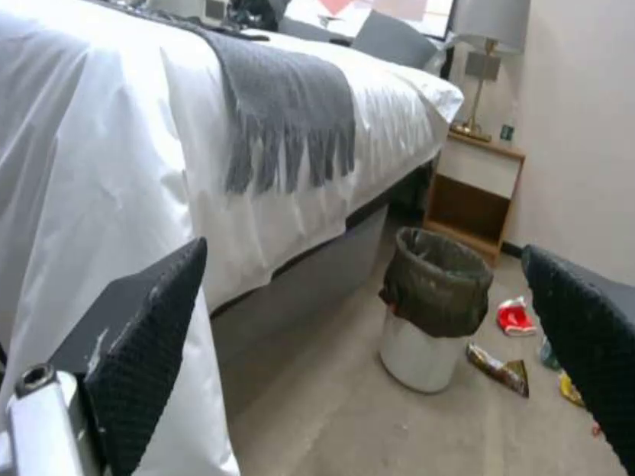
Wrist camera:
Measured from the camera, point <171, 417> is 14 in away.
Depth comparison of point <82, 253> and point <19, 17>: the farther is point <19, 17>.
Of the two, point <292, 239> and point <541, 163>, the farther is point <541, 163>.
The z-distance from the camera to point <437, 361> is 35 in.
